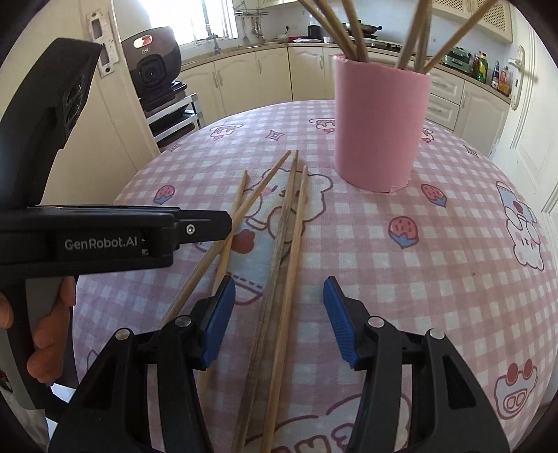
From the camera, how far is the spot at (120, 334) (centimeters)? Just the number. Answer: 6.0
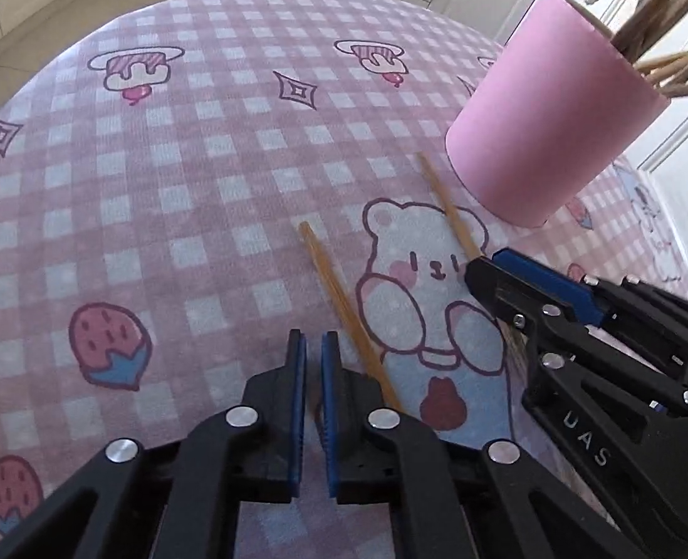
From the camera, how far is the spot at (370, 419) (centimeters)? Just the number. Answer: 7.9
